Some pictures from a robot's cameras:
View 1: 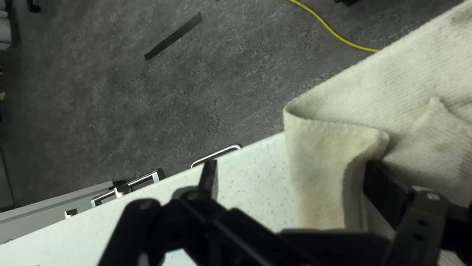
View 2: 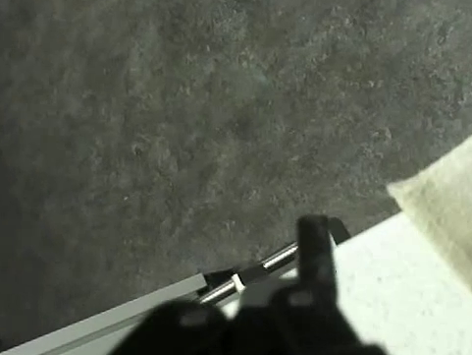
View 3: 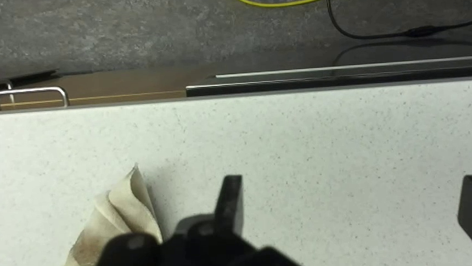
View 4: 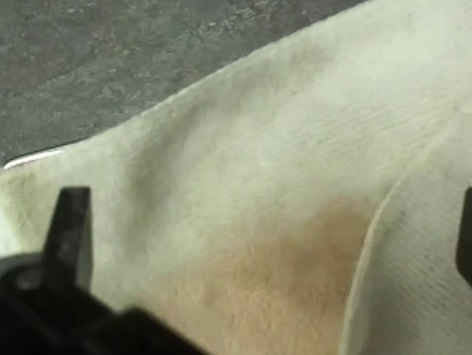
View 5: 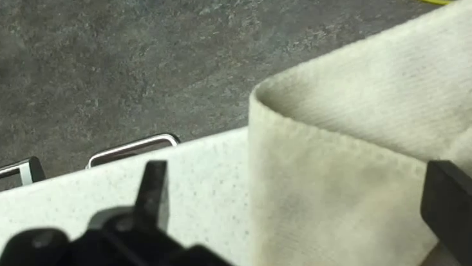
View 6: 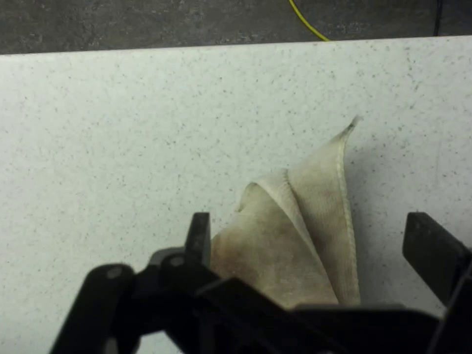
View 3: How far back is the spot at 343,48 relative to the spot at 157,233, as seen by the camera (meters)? 0.81 m
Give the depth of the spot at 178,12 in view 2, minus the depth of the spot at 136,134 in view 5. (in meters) 0.54 m
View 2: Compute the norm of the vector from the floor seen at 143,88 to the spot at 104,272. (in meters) 0.88 m
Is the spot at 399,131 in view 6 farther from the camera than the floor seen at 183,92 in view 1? Nope
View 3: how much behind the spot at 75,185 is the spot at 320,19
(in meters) 0.78 m
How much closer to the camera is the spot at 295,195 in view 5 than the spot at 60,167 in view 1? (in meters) 2.26 m
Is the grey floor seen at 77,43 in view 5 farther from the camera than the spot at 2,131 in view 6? Yep
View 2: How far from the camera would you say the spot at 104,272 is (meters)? 2.80 m
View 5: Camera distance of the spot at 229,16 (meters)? 1.23 m
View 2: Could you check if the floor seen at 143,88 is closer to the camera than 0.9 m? Nope
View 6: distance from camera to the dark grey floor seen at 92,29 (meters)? 1.24 m
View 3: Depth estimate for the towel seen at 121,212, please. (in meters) 0.45 m
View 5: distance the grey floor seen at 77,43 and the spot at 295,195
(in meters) 1.41 m
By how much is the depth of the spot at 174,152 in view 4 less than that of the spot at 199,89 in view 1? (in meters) 1.20 m
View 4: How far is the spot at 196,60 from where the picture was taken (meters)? 1.16 m
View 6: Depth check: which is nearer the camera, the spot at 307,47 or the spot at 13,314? The spot at 307,47
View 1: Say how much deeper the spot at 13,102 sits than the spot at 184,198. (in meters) 2.87 m
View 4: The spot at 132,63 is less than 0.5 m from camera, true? Nope
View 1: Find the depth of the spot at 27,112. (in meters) 2.76 m
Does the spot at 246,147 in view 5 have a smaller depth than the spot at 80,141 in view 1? Yep
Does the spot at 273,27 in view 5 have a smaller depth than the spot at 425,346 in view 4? Nope
